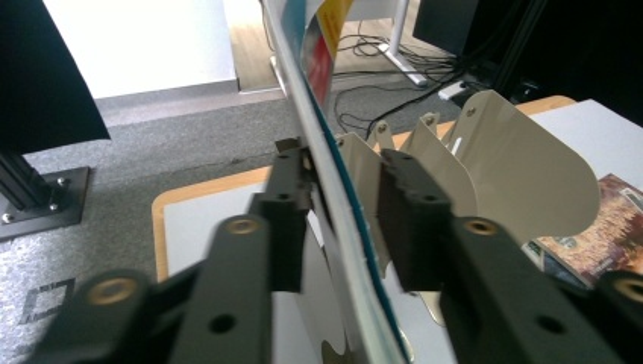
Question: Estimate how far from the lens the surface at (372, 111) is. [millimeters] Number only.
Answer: 1733

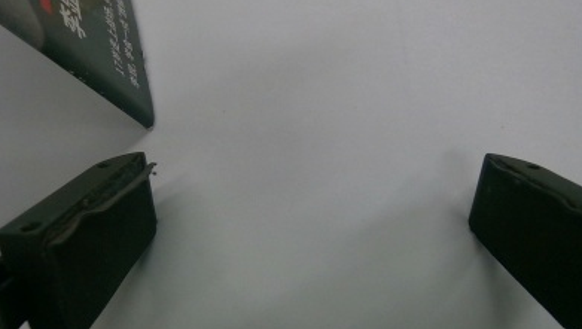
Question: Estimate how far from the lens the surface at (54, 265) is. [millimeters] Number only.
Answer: 53

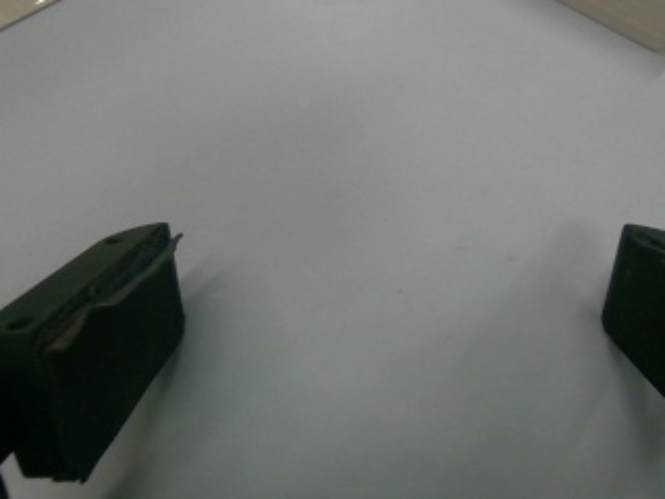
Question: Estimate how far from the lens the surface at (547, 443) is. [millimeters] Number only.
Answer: 86

